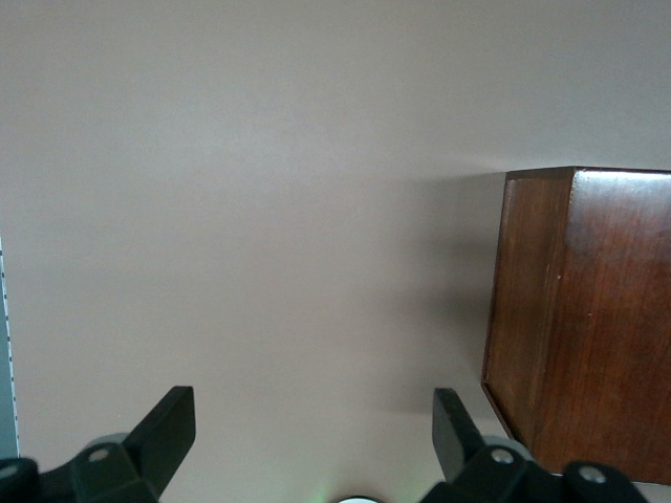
Operator question: is the wooden box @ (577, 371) to the gripper's left in this view? (Y/N) -> N
What advance is still needed to bring the fingertips level with the wooden box? Report lengths in centimetres. -> around 26.6 centimetres
